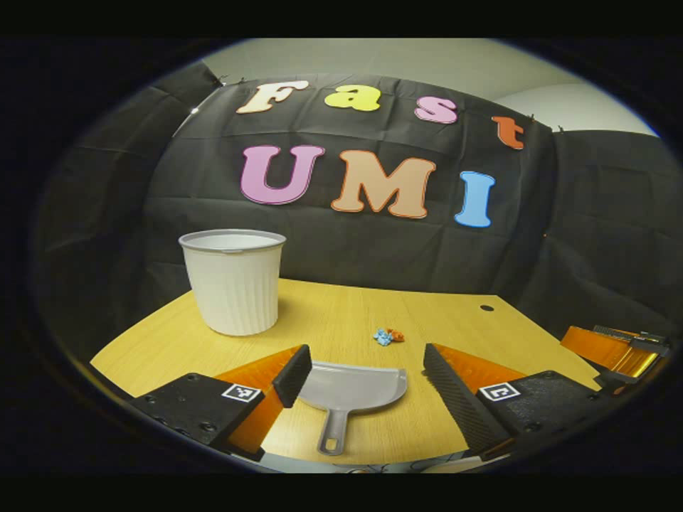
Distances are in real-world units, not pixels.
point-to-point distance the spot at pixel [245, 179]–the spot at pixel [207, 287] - 54 centimeters.
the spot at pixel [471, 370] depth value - 9 centimeters.
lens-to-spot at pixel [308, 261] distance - 81 centimeters.
